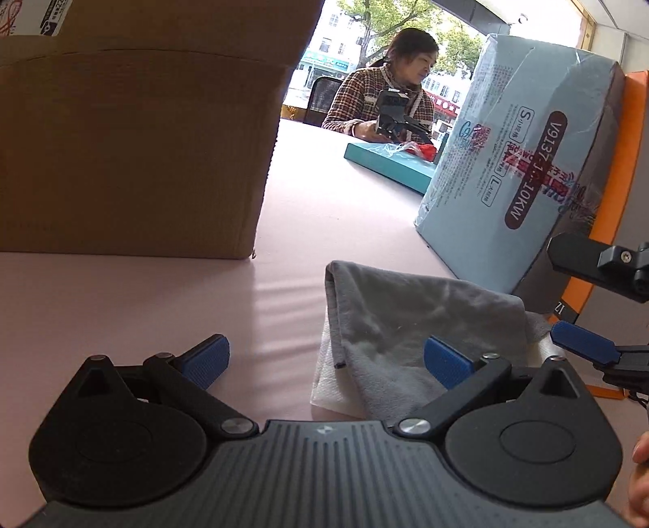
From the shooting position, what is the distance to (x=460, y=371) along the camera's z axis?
9.9cm

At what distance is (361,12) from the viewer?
2504 millimetres

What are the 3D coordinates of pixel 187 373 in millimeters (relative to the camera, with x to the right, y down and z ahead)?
(-48, 38, 93)

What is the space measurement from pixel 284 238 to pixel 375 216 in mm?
142

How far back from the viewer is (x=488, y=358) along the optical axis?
89 millimetres

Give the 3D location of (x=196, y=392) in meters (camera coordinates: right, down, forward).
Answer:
(-0.036, 0.035, 0.073)

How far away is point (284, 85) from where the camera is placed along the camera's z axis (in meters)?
0.132

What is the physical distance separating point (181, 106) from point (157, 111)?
0.013 metres

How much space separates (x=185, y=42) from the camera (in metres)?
0.100

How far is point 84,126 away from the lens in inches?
4.08

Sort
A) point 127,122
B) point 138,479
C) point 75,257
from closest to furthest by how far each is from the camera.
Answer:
point 138,479 → point 127,122 → point 75,257

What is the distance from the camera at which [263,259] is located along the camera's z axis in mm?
212

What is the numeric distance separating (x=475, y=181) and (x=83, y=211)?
0.313 m

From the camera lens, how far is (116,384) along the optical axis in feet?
0.217

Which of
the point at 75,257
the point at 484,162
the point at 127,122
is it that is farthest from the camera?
the point at 484,162

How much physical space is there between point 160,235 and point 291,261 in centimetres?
9.6

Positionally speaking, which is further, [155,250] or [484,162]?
[484,162]

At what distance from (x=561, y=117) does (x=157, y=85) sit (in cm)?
27.2

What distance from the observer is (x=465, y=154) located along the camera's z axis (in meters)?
0.263

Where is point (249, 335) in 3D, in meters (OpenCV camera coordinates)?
(-0.040, 0.038, 0.154)

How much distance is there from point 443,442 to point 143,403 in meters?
0.073

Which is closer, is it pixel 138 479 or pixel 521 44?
pixel 138 479
